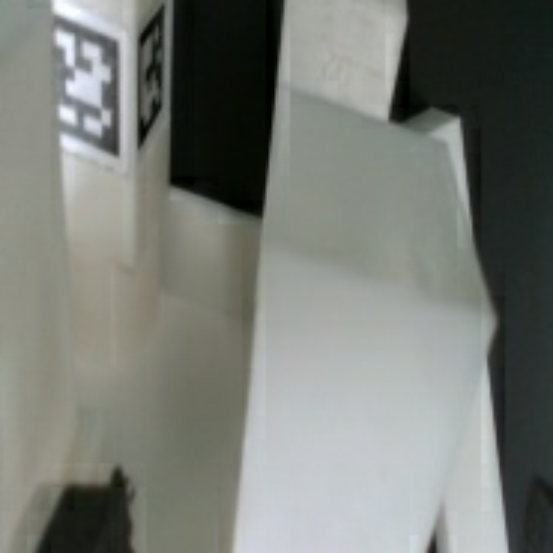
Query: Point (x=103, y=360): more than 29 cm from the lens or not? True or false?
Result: False.
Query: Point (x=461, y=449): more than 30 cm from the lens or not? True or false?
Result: False.
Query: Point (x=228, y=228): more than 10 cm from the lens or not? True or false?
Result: True.
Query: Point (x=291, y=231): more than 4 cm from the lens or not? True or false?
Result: True.
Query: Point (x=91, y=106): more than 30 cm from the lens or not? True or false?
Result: False.
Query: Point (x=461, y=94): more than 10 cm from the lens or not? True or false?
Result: True.
